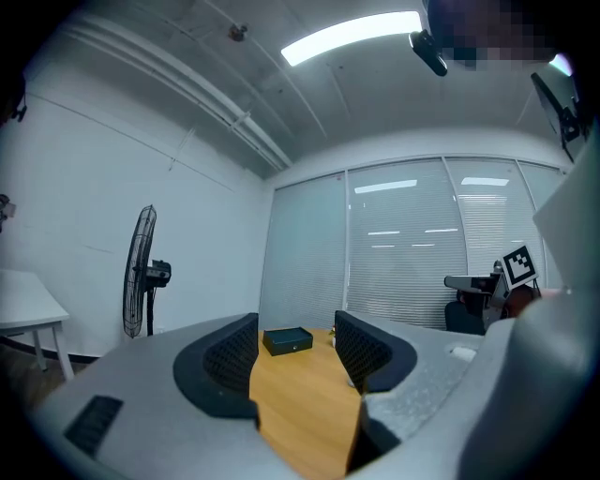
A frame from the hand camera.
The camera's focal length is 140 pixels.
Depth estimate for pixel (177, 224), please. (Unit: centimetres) Somewhere near 123 cm.
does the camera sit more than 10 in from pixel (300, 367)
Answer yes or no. yes
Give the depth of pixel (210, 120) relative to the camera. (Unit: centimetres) Approximately 149 cm.
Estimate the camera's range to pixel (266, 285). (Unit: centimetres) 181 cm or so.
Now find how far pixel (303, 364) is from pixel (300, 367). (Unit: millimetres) That's roughly 26 mm.
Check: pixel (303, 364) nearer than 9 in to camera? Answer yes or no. no
